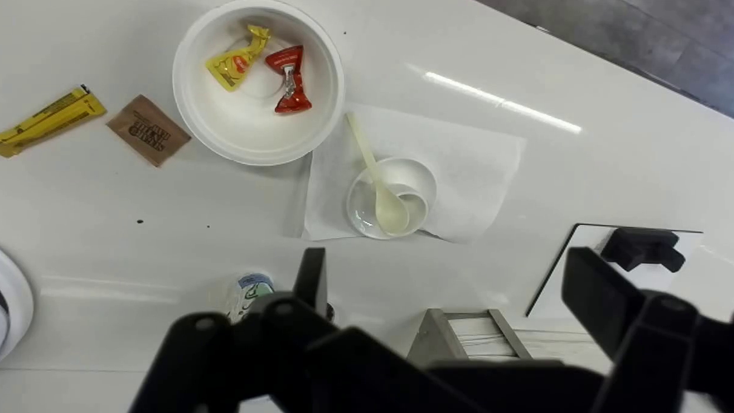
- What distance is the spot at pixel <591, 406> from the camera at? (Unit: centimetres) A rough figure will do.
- Depth: 8 cm.
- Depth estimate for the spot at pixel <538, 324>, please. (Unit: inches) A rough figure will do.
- 32 in, roughly.
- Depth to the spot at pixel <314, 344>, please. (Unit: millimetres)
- Estimated at 95 mm.
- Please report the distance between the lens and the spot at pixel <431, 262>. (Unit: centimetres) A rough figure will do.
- About 66 cm.
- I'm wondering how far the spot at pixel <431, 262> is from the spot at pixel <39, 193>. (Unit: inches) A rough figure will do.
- roughly 19 in
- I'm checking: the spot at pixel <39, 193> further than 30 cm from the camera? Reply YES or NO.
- YES
